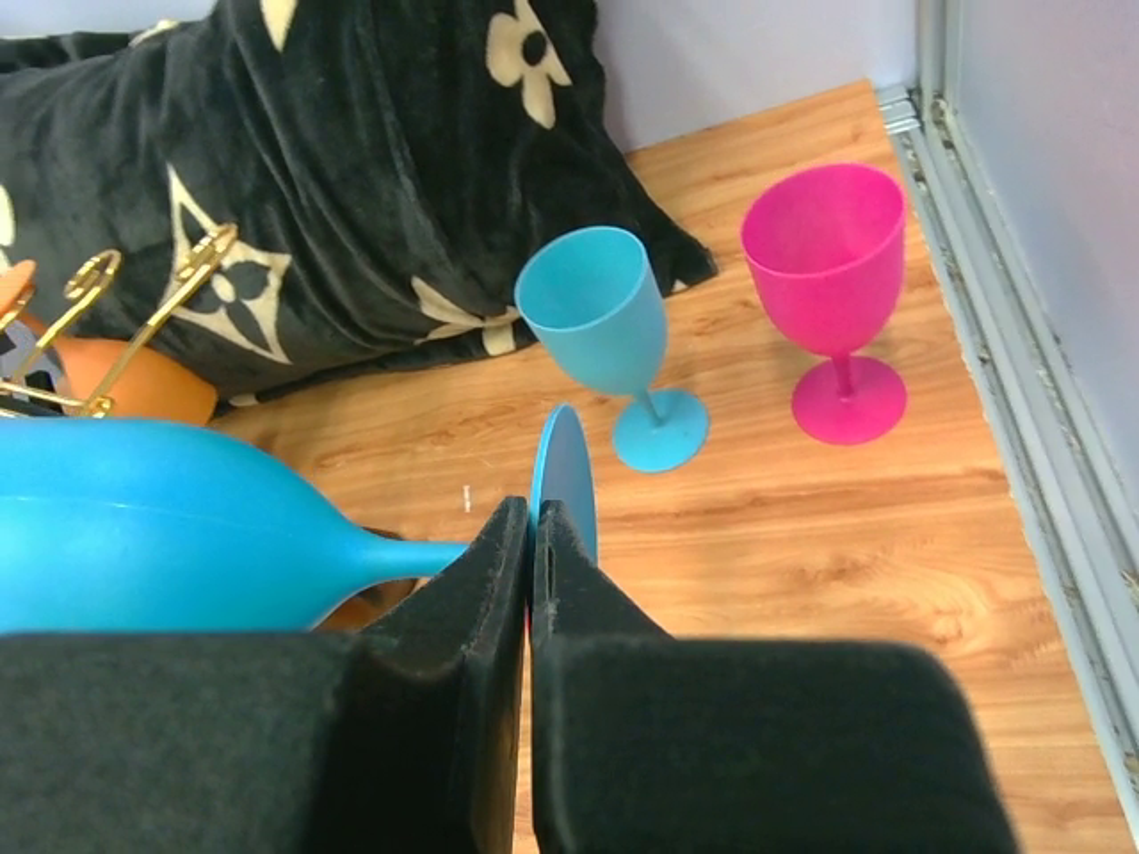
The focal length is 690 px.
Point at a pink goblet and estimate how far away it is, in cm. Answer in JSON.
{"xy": [824, 232], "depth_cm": 40.5}
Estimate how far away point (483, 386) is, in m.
0.632
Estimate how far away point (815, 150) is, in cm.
63.6
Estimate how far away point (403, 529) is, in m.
0.573
